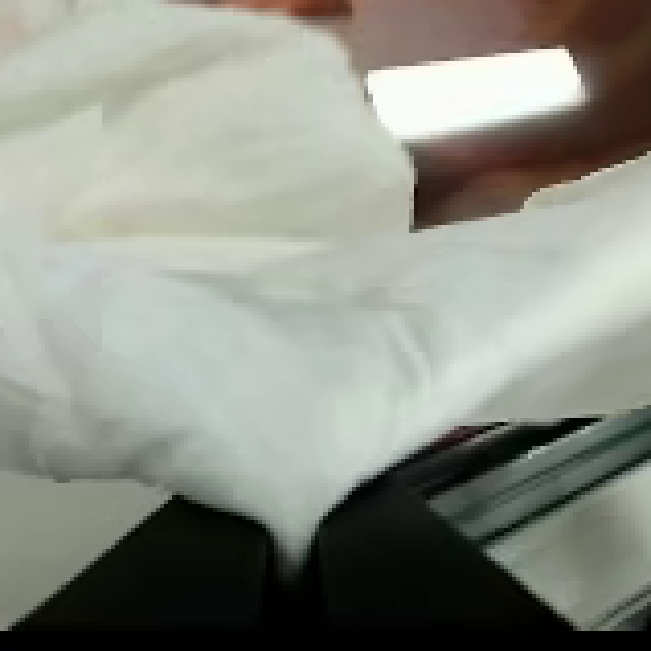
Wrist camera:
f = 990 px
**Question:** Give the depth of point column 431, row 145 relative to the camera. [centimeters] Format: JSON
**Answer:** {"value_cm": 67}

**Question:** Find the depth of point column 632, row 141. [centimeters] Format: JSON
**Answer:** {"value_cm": 79}

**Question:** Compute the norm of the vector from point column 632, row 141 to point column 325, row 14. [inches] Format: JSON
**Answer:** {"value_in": 11}

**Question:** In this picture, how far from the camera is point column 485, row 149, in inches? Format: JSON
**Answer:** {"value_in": 28}

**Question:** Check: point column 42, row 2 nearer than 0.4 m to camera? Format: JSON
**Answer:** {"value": false}

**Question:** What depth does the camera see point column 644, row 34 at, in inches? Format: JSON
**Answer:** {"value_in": 33}

